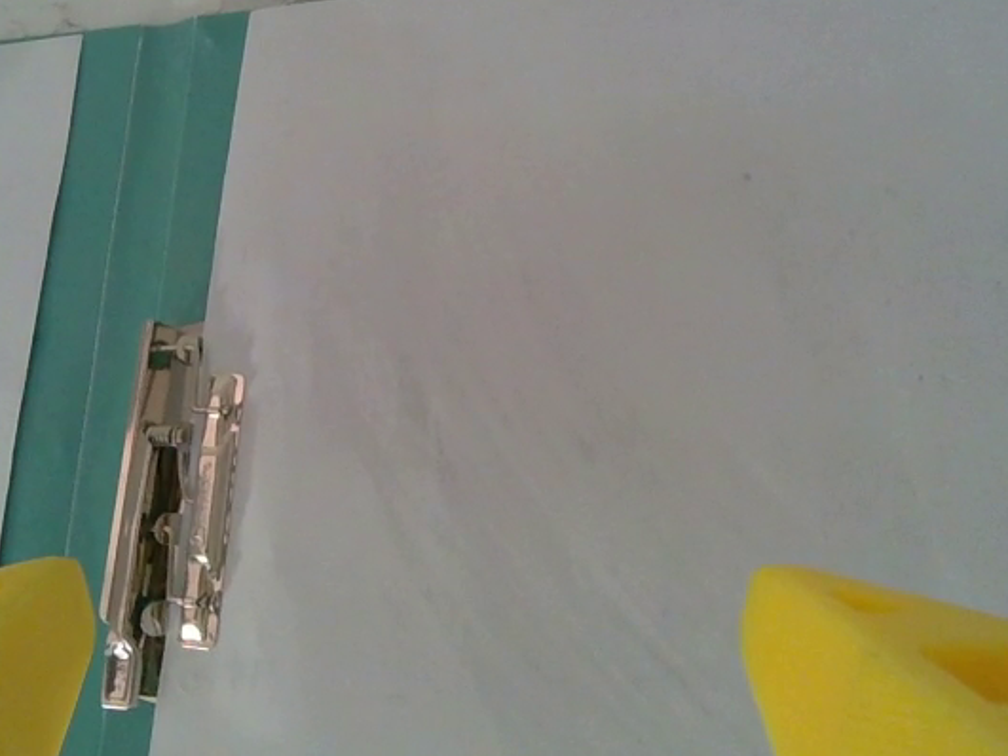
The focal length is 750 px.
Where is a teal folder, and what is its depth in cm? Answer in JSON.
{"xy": [131, 247], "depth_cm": 22.8}
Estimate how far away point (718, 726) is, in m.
0.16
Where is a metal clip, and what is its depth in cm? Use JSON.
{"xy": [166, 570], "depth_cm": 19.6}
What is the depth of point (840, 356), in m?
0.17
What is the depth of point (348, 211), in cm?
21.3
